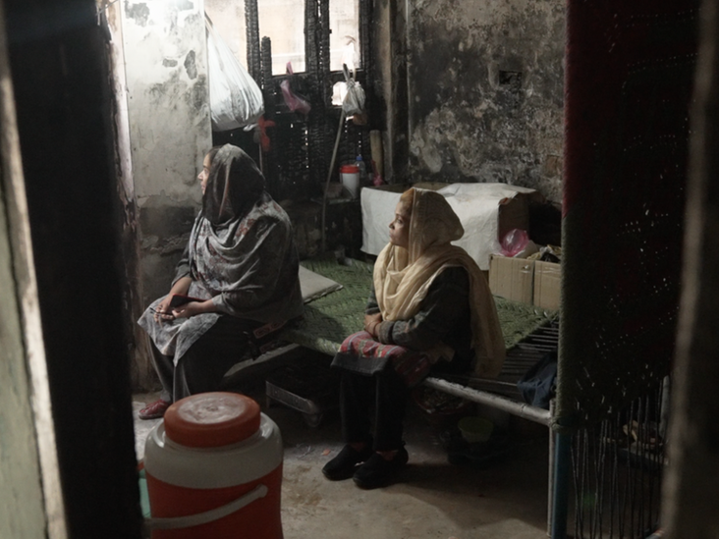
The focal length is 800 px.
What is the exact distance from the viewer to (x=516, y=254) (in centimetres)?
431

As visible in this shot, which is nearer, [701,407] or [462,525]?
[701,407]

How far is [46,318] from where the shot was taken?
98 centimetres

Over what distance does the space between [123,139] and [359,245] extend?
1.84 m

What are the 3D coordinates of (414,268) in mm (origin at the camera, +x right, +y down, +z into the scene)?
(233, -4, 3405)

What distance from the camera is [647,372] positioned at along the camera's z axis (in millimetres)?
2474

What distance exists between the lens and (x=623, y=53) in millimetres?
2088

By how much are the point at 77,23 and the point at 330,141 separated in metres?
4.38

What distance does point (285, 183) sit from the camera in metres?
5.17

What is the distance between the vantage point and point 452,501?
129 inches

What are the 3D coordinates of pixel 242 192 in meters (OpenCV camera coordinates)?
(-0.57, -0.37, 3.89)

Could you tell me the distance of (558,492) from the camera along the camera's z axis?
8.90ft

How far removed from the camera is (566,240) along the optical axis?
6.92 ft

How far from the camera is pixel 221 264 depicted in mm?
3901

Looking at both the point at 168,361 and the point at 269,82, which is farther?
the point at 269,82

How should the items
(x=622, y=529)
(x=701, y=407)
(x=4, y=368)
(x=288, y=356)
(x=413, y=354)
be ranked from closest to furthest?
(x=701, y=407), (x=4, y=368), (x=622, y=529), (x=413, y=354), (x=288, y=356)

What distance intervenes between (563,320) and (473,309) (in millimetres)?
1155

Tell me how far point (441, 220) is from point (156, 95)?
1716 mm

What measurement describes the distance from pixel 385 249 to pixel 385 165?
1.94 metres

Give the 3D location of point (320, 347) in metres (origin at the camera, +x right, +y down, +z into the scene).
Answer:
(-0.18, 0.37, 3.76)

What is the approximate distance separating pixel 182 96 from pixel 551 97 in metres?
2.09

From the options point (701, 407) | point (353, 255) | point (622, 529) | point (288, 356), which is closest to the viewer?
point (701, 407)

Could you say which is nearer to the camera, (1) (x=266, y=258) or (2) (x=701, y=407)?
(2) (x=701, y=407)
